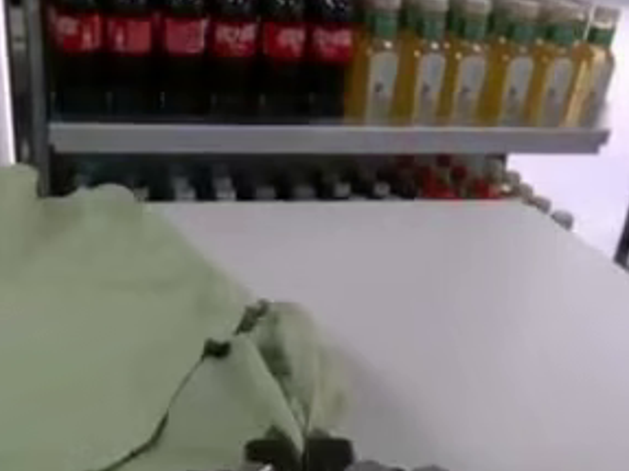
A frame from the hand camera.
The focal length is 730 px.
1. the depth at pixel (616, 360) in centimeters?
about 42.8 cm
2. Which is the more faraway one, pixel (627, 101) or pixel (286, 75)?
pixel (627, 101)
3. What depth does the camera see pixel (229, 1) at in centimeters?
about 100.4 cm
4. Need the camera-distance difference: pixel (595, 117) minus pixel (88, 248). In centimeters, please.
about 75.7 cm
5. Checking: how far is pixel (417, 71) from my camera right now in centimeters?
about 110.5 cm
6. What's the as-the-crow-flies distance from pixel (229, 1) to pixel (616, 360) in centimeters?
about 75.4 cm
